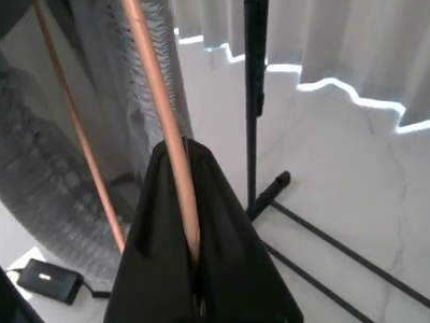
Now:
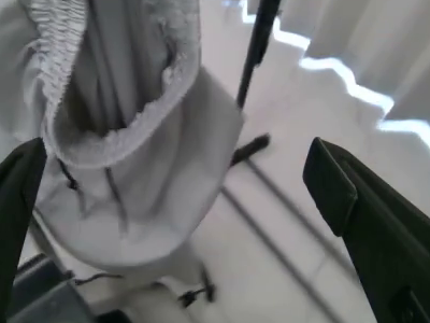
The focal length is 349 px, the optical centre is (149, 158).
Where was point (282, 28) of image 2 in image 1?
[270, 60]
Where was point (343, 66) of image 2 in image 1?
[341, 82]
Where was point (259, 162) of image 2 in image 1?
[285, 201]
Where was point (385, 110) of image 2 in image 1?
[398, 114]
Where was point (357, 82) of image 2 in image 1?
[360, 95]
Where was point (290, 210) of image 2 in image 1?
[333, 245]
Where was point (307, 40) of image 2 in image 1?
[299, 66]
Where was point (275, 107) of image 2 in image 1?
[286, 139]
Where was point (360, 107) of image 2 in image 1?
[370, 117]
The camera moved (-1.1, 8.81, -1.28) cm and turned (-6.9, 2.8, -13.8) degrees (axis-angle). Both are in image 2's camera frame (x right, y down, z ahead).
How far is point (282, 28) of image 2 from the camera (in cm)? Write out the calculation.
Match in image 1: (270, 60)
Lens distortion: small
Without the rotation = (270, 60) rotated by (6.9, -2.8, 13.8) degrees = (281, 46)
Shift in y = 46 - 28 = 18 px
Pixels from centre = 46 - 158 = -112 px
Depth = (focal length × move down - pixels from centre × move ahead) / shift = (349 × 8.81 - (-112) × (-1.28)) / 18 = (3074.69 - 143.36) / 18 = 2931.33 / 18 = 162.9 cm
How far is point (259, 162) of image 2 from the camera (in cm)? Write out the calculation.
Match in image 1: (285, 201)
Lens distortion: small
Without the rotation = (285, 201) rotated by (6.9, -2.8, 13.8) degrees = (256, 187)
Shift in y = 187 - 162 = 25 px
Pixels from centre = 187 - 158 = 29 px
Depth = (focal length × move down - pixels from centre × move ahead) / shift = (349 × 8.81 - 29 × (-1.28)) / 25 = (3074.69 - (-37.12)) / 25 = 3111.81 / 25 = 124.5 cm
